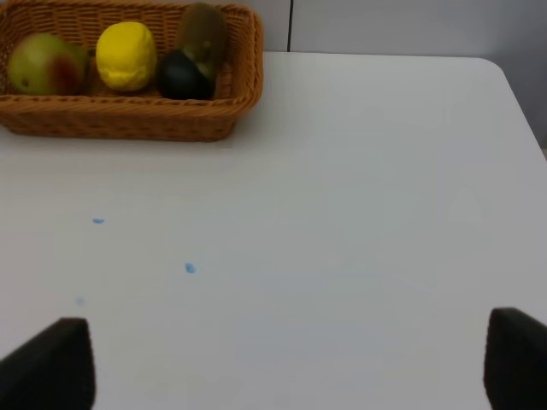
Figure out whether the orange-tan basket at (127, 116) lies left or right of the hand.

left

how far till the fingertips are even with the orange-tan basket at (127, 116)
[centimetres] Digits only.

40.0

